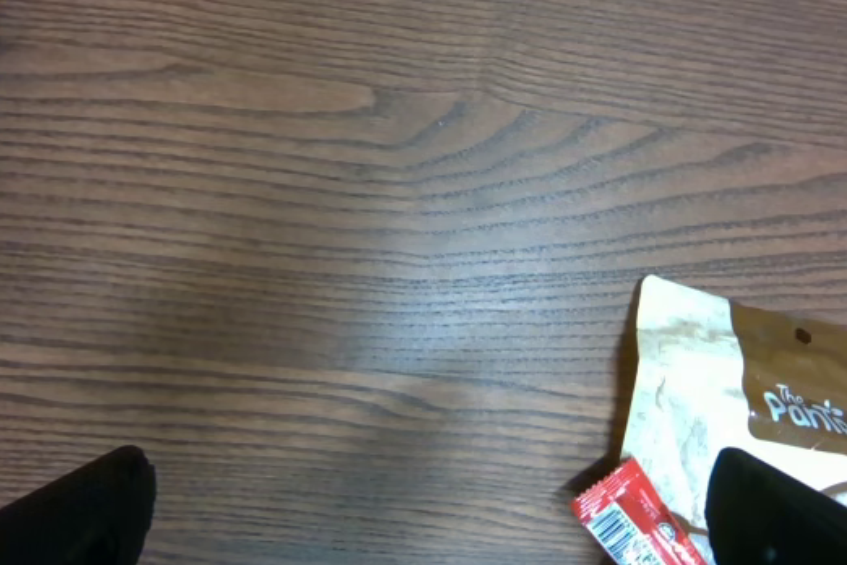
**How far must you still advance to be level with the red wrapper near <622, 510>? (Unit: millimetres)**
81

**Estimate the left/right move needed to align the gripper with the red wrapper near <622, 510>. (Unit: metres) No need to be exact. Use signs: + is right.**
0.08

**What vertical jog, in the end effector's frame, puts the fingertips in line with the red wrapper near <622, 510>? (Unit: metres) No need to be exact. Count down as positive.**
0.10

